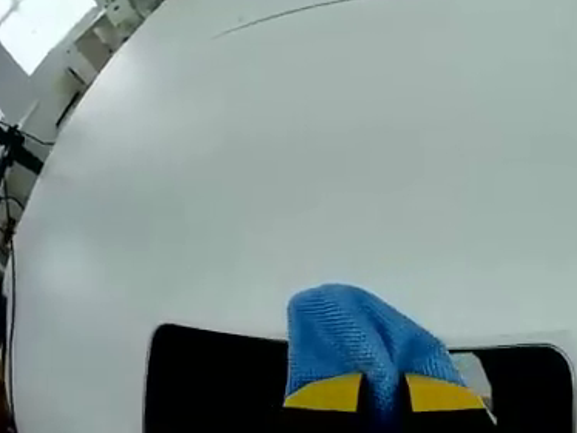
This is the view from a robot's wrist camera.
Hey, which is nearer the camera, pixel [474, 216] or pixel [536, 30]? pixel [474, 216]
Measure how far pixel [386, 251] and pixel [133, 45] are from each other. In cm, please. Roughly is fine. 67
Depth estimate for pixel [568, 328], please. In cm, please. Roughly is fine. 9
What is the range offset of pixel [133, 45] behind pixel [386, 251]? In cm, please. Roughly is fine. 41
At what distance from the camera does pixel [263, 302] appear? In cm, please. Roughly is fine. 16
Tell me the distance between the camera and pixel [525, 127]. In cm, please. Roughly is fine. 14
